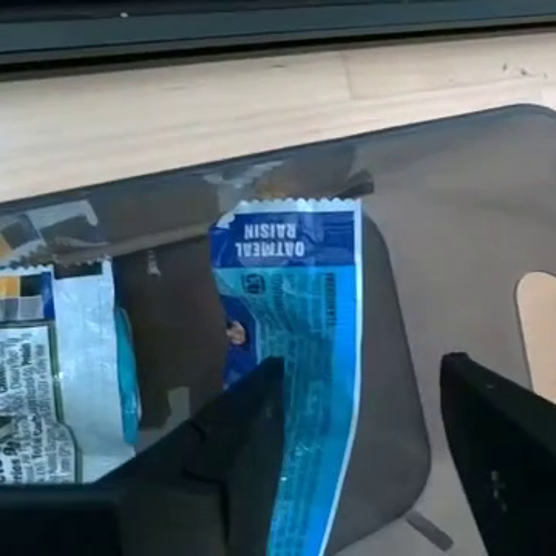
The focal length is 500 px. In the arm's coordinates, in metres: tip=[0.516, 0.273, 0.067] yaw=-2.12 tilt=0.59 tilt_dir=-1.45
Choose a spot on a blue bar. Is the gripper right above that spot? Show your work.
Blue bar: at (297, 348)
Going straight down, the gripper lands at: (267, 344)
Gap right in the image ≈ -0.015 m (measured in the arm's xy plane; from this camera angle, the point appears right of the landing spot)
Gap up in the image ≈ 0.006 m
Image right, in the arm's axes = (cos(yaw), sin(yaw)) = (cos(-2.12), sin(-2.12)) = (-0.522, -0.853)
Image up, in the arm's axes = (-sin(yaw), cos(yaw)) = (0.853, -0.522)
Move = gap right · image right + gap up · image up = -0.015 · (-0.522, -0.853) + 0.006 · (0.853, -0.522) = (0.013, 0.010) m
Goal = tip + move = (0.516, 0.273) + (0.013, 0.010) = (0.529, 0.283) m
Distance to move = √(0.013² + 0.010²) = 0.016 m
Lined up (within 0.02 m)? 0.016 < 0.02, so yes
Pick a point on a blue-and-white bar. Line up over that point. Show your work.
Blue-and-white bar: at (28, 363)
Going straight down, the gripper lands at: (267, 344)
Gap right in the image ≈ -0.065 m
Gap up in the image ≈ 0.001 m
Image right, in the arm's axes = (cos(yaw), sin(yaw)) = (cos(-2.12), sin(-2.12)) = (-0.522, -0.853)
Image up, in the arm's axes = (-sin(yaw), cos(yaw)) = (0.853, -0.522)
Move = gap right · image right + gap up · image up = -0.065 · (-0.522, -0.853) + 0.001 · (0.853, -0.522) = (0.035, 0.055) m
Goal = tip + move = (0.516, 0.273) + (0.035, 0.055) = (0.551, 0.328) m
Distance to move = √(0.035² + 0.055²) = 0.065 m
Lined up to begin with (within 0.02 m)? 0.065 ≥ 0.02, so no
